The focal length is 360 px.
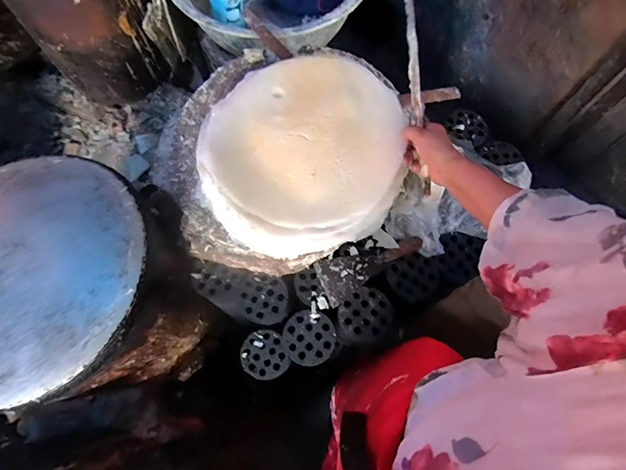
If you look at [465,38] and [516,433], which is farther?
[465,38]

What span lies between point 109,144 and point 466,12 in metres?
1.34

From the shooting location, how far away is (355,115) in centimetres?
62.6

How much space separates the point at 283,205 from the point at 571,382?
0.46 meters

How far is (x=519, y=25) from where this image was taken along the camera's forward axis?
119.5cm

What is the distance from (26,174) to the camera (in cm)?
58.5

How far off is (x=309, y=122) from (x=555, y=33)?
3.346 feet

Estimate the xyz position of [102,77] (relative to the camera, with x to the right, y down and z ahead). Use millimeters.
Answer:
(-590, -440, 1013)

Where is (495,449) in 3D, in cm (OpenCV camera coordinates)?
(11.5, 13.5, 22.7)

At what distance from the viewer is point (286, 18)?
1033 mm

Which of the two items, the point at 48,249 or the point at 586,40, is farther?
the point at 586,40

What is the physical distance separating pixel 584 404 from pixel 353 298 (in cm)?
49.5

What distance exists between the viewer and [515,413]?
9.20 inches

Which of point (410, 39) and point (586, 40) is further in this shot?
point (586, 40)

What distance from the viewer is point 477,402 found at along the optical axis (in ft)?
0.92

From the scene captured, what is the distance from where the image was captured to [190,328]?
0.75 m

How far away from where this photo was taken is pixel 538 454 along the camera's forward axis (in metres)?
0.20

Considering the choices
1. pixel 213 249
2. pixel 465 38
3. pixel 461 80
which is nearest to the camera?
pixel 213 249

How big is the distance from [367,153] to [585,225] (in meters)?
0.36

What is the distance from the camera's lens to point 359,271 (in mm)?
693

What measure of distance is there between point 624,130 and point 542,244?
1.29 meters

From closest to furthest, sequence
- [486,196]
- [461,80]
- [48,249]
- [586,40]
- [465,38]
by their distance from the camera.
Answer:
[486,196] < [48,249] < [586,40] < [465,38] < [461,80]

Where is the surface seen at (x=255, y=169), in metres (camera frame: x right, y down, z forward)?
(-0.097, -0.111, 0.609)
